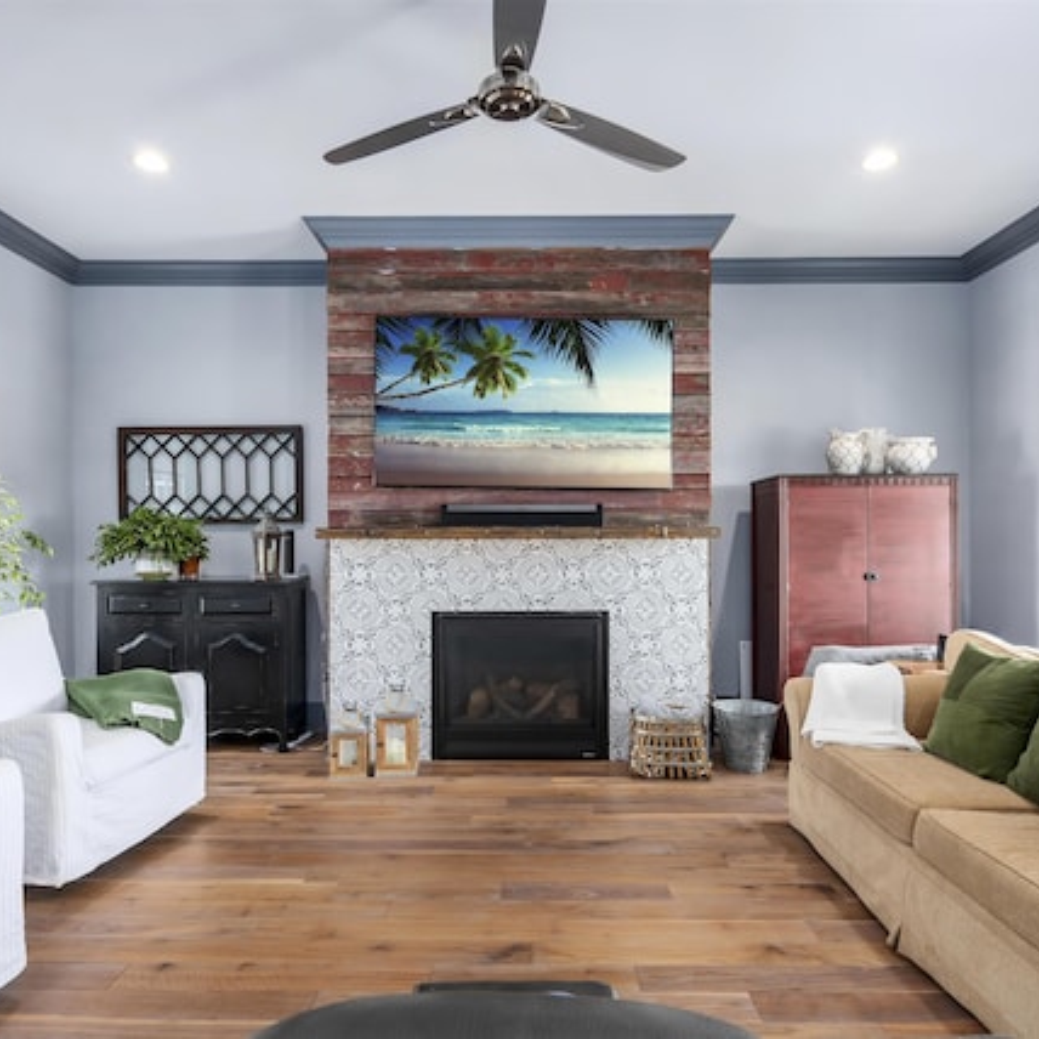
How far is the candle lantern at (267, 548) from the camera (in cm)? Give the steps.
Edges: (266, 516), (266, 579)
Physical size ≈ 35.2 cm
Size in the image = 579 - 516 = 63 px
Focal length ≈ 830 px
Depth = focal length × physical size / size in the image = 830 × 35.2 / 63 = 463.7 cm
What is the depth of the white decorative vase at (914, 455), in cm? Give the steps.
Edges: (883, 456), (938, 456)
Physical size ≈ 28.7 cm
Size in the image = 938 - 883 = 55 px
Depth = focal length × physical size / size in the image = 830 × 28.7 / 55 = 433.1 cm
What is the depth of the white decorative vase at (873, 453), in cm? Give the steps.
Edges: (875, 427), (875, 474)
Physical size ≈ 25.2 cm
Size in the image = 474 - 427 = 47 px
Depth = focal length × physical size / size in the image = 830 × 25.2 / 47 = 445.0 cm
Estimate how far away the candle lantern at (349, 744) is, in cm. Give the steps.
Edges: (349, 702), (349, 777)
Physical size ≈ 36.7 cm
Size in the image = 777 - 702 = 75 px
Depth = focal length × physical size / size in the image = 830 × 36.7 / 75 = 406.1 cm
